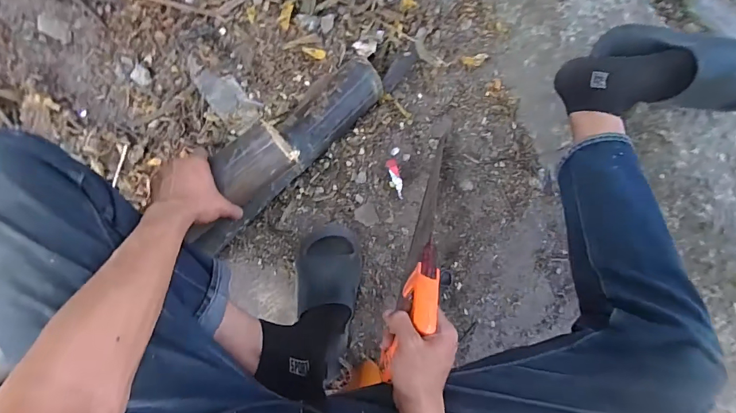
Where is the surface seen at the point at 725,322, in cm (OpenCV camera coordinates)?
(67.3, 21.9, 76.5)

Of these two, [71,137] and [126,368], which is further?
[71,137]

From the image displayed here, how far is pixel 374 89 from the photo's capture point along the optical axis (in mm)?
731

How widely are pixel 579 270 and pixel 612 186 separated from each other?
133 mm

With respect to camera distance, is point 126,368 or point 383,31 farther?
point 383,31

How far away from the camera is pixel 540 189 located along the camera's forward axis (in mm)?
854

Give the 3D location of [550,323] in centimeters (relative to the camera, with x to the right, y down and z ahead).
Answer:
(36.7, 23.7, 80.6)

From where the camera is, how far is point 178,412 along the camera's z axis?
38.9 cm

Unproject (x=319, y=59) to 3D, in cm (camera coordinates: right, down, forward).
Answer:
(-9.4, -27.9, 76.1)

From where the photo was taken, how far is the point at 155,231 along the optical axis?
43.0 centimetres

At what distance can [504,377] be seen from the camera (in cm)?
46.9

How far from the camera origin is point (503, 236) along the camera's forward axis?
32.43 inches

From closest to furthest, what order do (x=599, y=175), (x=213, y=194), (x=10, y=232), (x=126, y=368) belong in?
(x=126, y=368)
(x=10, y=232)
(x=213, y=194)
(x=599, y=175)

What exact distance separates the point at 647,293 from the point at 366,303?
421 mm

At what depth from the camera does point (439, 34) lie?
830mm

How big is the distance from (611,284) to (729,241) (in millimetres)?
410

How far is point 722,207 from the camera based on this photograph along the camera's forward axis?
30.09 inches

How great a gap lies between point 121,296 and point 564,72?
2.499 feet

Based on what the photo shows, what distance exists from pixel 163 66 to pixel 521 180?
0.721 m

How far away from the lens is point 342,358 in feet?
2.296

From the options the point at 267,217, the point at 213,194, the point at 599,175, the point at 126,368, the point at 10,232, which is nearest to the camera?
the point at 126,368

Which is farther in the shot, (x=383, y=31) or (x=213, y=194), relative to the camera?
(x=383, y=31)

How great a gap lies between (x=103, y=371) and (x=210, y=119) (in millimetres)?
513
